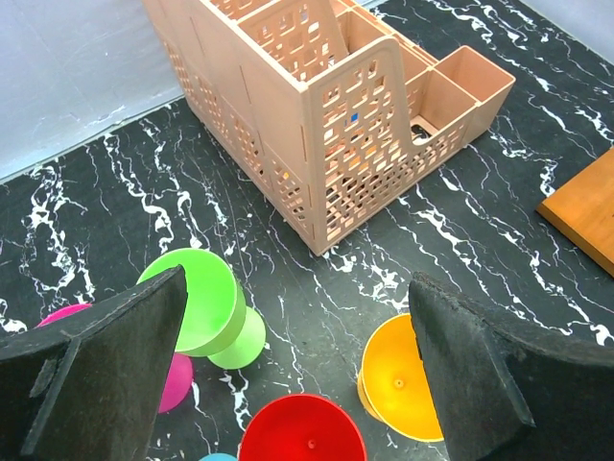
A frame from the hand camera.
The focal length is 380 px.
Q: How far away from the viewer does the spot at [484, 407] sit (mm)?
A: 87 millimeters
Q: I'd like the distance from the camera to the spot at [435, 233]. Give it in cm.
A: 47.2 centimeters
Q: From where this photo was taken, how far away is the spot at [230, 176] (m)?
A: 0.532 meters
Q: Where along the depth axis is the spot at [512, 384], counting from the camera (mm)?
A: 75 millimeters
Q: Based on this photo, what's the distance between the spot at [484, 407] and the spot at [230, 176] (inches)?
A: 19.0 inches
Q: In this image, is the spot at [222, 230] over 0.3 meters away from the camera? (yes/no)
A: yes
